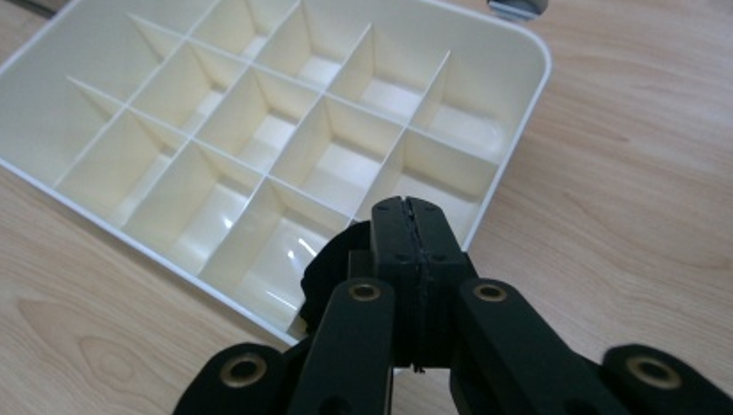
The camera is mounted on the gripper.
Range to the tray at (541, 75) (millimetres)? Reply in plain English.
Roughly 200 millimeters from the viewpoint.

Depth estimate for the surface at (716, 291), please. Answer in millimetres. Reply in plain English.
The depth is 220 millimeters.

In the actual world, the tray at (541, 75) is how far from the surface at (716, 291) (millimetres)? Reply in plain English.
roughly 162 millimeters

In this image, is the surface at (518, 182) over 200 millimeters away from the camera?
yes

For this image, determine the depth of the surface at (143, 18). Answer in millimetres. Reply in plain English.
Looks like 289 millimeters.

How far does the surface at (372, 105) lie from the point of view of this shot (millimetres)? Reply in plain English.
289 millimeters.

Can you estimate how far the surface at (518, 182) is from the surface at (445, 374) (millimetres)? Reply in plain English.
That's roughly 131 millimeters.

